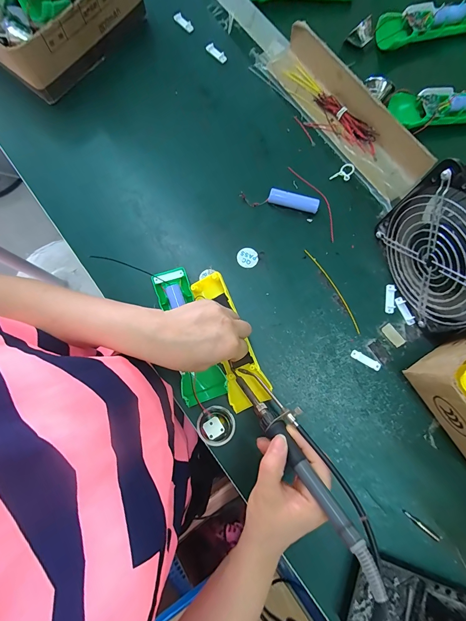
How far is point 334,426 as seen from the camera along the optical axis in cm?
35.7

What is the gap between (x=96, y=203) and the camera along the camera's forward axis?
16.13 inches

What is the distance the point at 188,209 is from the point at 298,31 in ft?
0.984

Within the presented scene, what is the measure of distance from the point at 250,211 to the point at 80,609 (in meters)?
0.403

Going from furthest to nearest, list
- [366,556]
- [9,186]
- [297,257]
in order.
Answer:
[9,186]
[297,257]
[366,556]

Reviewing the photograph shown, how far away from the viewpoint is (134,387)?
0.258m

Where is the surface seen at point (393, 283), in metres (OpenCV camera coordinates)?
(0.209, -0.036, 0.389)

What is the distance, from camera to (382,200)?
41.2cm

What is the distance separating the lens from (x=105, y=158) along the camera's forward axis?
0.434m

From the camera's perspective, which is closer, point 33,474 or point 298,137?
point 33,474

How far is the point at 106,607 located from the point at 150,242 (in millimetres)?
349

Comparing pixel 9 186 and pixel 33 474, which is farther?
pixel 9 186

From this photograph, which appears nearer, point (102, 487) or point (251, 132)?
point (102, 487)

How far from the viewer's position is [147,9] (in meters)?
0.464

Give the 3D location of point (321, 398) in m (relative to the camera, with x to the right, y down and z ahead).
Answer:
(0.107, 0.107, 0.363)

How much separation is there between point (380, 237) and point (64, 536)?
16.61 inches

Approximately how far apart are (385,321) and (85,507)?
0.361m

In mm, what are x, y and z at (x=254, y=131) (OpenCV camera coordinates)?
(31, -258, 430)

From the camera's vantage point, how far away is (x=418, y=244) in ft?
1.057

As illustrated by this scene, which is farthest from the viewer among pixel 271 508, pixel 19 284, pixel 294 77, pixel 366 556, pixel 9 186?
pixel 9 186

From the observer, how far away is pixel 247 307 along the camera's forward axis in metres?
0.381

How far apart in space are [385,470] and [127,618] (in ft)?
0.971

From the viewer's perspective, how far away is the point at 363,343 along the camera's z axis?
1.227 feet
